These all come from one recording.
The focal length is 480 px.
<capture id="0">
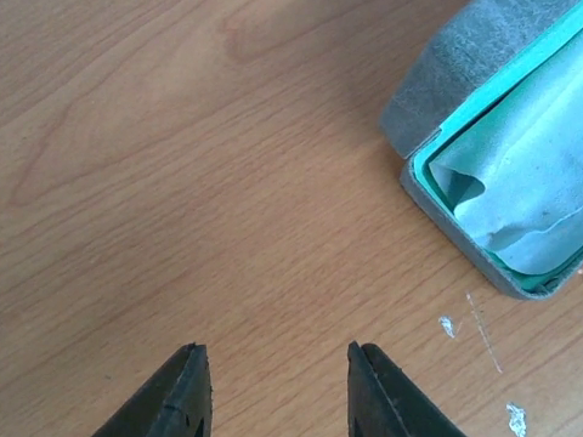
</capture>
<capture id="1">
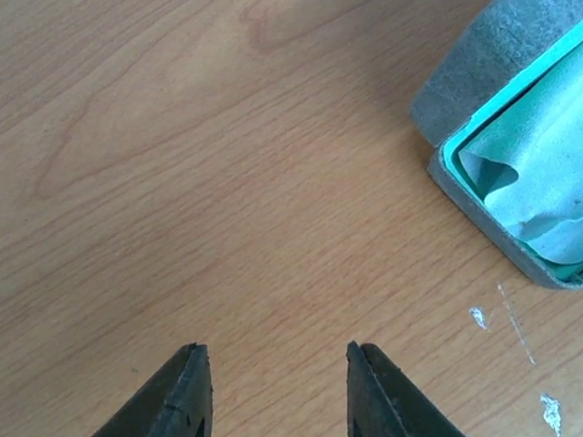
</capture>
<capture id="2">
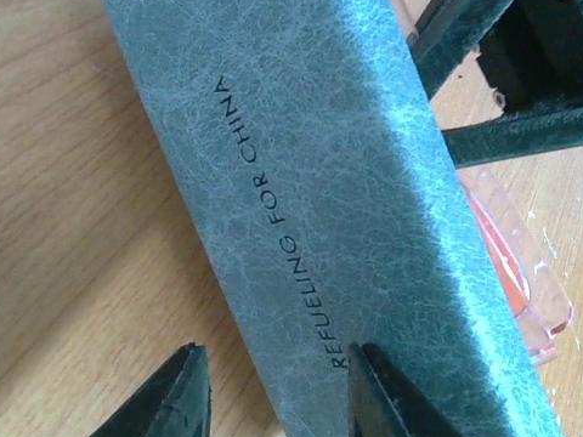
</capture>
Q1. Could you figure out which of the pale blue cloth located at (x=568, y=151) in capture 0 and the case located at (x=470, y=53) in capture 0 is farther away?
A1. the pale blue cloth

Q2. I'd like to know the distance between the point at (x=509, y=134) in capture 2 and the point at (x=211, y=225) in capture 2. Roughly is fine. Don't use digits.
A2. three inches

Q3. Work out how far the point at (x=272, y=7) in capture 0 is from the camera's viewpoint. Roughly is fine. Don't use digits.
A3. eight inches

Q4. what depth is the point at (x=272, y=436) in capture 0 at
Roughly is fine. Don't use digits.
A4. six inches

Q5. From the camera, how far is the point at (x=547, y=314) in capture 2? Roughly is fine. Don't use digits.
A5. eleven inches

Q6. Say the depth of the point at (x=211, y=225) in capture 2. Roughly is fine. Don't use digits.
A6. four inches

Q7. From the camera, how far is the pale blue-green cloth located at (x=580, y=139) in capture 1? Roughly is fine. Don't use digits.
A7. seven inches

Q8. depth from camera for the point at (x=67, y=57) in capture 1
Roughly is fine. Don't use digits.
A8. eight inches

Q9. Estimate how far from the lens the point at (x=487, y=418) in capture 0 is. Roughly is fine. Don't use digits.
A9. seven inches

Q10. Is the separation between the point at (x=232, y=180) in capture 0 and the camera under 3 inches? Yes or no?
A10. no

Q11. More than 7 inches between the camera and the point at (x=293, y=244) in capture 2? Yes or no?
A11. no

